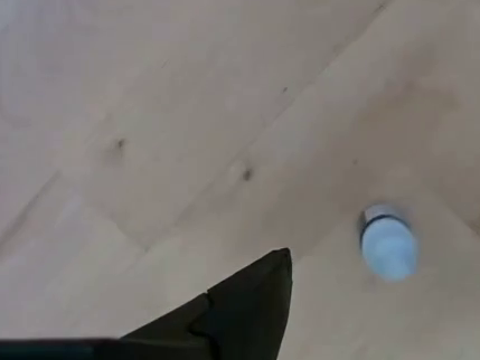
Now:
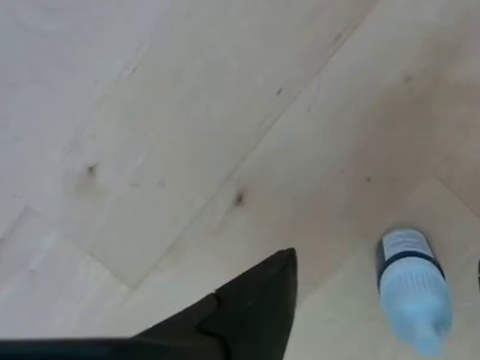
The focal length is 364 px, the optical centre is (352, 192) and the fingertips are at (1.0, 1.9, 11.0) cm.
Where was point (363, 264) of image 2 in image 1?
[347, 232]
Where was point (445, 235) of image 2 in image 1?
[414, 210]
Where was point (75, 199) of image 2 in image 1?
[101, 170]
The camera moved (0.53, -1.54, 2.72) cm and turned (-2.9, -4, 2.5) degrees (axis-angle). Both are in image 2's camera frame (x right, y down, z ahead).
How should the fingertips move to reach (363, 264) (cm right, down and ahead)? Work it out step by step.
Match in image 1: (347, 232)
Lens distortion: small
Corrected for the turn = (347, 232) rotated by (2.9, 4, -2.5) degrees = (374, 213)
Parallax in y = 213 - 264 = -51 px
Pixels from centre = 213 - 192 = 21 px
Depth = (focal length × move down - pixels from centre × move ahead) / parallax = (364 × (-1.54) - 21 × 2.72) / (-51) = (-560.56 - 57.12) / (-51) = -617.68 / (-51) = 12.1 cm
Right of the camera = (x - centre x) × depth / focal length = (363 - 352) × 12.1 / 364 = 0.4 cm
Down from the camera = (y - centre y) × depth / focal length = (264 - 192) × 12.1 / 364 = 2.4 cm
From the fingertips = (right, down, depth) - fingertips = (0.4, 2.4, 12.1) - (1.0, 1.9, 11.0) = (-0.6, 0.5, 1.1) cm
Would closing now pinch that exact spot? maybe
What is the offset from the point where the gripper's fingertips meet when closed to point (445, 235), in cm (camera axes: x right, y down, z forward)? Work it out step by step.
Match in image 1: (414, 210)
Lens distortion: small
Corrected for the turn = (414, 210) rotated by (2.9, 4, -2.5) degrees = (441, 188)
Parallax in y = 188 - 235 = -47 px
Pixels from centre = 188 - 192 = -4 px
Depth = (focal length × move down - pixels from centre × move ahead) / parallax = (364 × (-1.54) - (-4) × 2.72) / (-47) = (-560.56 - (-10.88)) / (-47) = -549.68 / (-47) = 11.7 cm
Right of the camera = (x - centre x) × depth / focal length = (445 - 352) × 11.7 / 364 = 3.0 cm
Down from the camera = (y - centre y) × depth / focal length = (235 - 192) × 11.7 / 364 = 1.4 cm
From the fingertips = (right, down, depth) - fingertips = (3.0, 1.4, 11.7) - (1.0, 1.9, 11.0) = (2.0, -0.5, 0.7) cm
Would closing now pinch that exact spot? maybe
